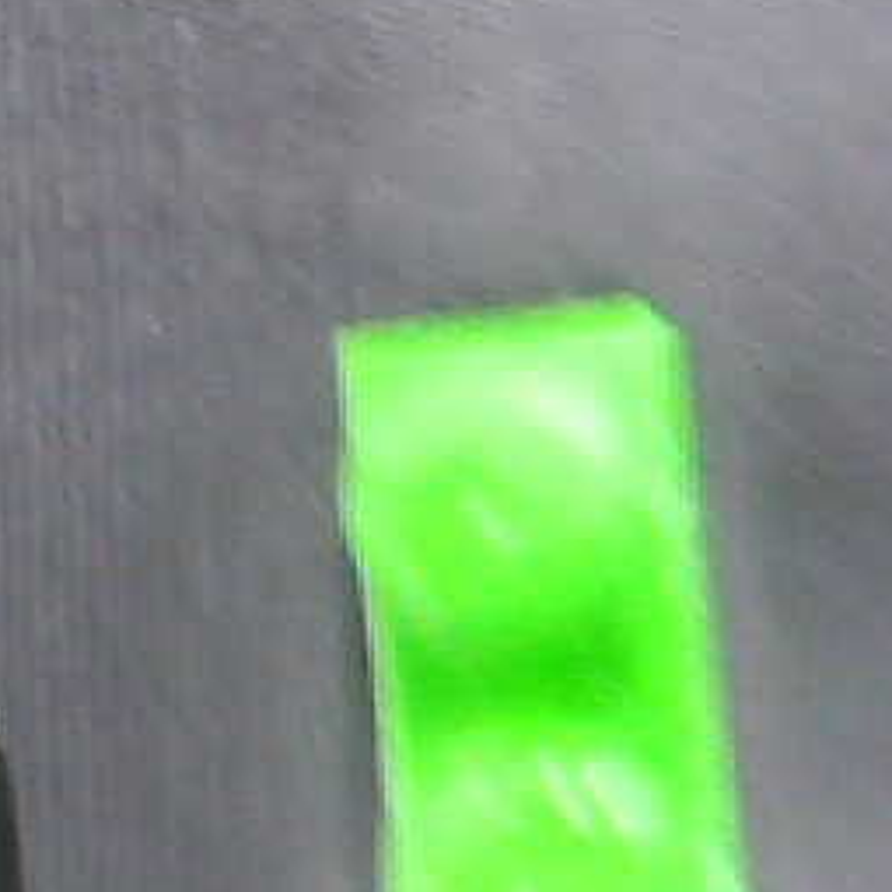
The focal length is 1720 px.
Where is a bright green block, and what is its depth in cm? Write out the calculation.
Pixel: (568, 890)
Edge pixels: (379, 719), (719, 680)
Span in pixels = √((719 − 379)² + (719 − 680)²) = 342 px
Real span ≈ 3.2 cm
Depth = focal length × real span / span in pixels = 1720 × 3.2 / 342 = 16.1 cm
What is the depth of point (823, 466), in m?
0.193
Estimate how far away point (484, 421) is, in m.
0.162
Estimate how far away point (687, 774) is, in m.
0.161
